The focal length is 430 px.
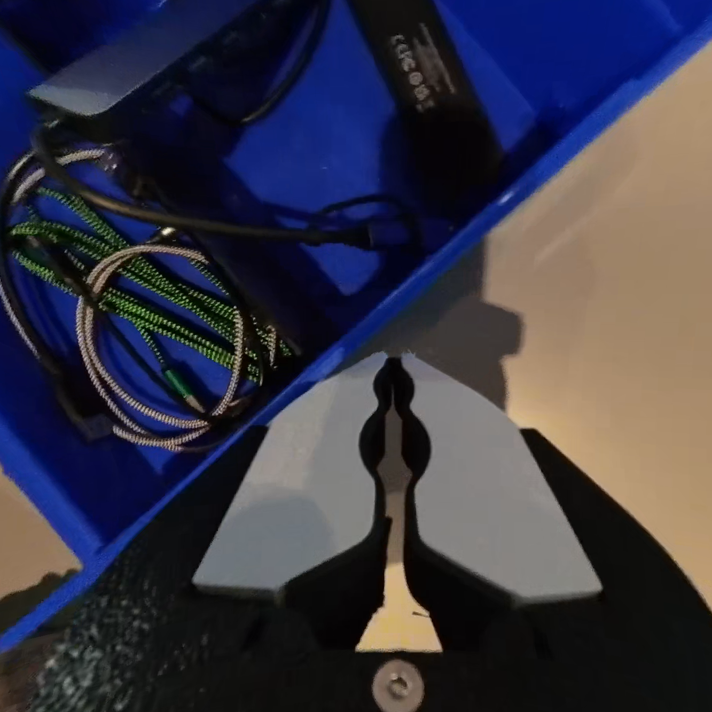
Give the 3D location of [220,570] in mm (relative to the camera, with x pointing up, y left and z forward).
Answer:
(-33, 20, 66)

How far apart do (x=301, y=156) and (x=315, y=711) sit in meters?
0.216

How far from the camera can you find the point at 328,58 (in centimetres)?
21.0

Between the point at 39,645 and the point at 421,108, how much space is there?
343 millimetres

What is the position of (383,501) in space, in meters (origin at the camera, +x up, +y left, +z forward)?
(-0.027, -0.005, 0.077)

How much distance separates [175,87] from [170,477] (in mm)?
179

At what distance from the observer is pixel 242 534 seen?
0.234 ft

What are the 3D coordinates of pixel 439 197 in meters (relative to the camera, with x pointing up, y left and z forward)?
(0.071, -0.040, 0.200)

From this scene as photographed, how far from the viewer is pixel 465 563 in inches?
2.52

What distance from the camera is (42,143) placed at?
0.546 ft

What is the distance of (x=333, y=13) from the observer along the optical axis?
0.208 m

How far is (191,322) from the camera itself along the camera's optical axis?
22.6cm

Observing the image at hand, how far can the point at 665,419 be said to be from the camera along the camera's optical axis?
18.9 cm

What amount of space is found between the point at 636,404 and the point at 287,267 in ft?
0.591

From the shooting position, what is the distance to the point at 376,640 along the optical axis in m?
0.225

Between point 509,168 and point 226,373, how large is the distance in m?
0.167

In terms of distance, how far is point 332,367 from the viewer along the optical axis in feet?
0.408
